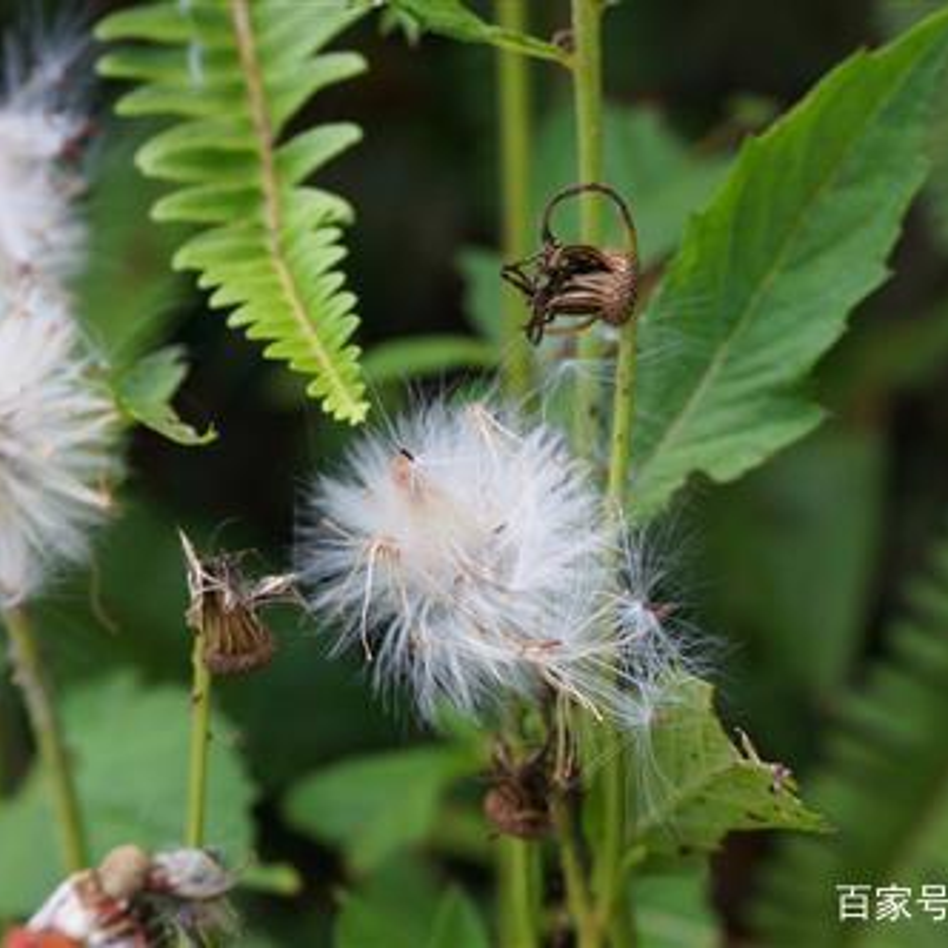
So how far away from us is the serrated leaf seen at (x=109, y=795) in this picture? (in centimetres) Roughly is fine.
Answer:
25 centimetres
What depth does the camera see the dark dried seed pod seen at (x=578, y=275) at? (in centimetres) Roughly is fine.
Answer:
18 centimetres
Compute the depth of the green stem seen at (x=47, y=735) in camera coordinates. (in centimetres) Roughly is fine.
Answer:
21 centimetres
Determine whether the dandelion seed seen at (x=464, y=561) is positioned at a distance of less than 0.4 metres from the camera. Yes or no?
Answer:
yes
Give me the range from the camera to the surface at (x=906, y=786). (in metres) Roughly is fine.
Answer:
0.31 metres
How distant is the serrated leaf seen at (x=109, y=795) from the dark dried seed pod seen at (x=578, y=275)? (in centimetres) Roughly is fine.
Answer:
9 centimetres
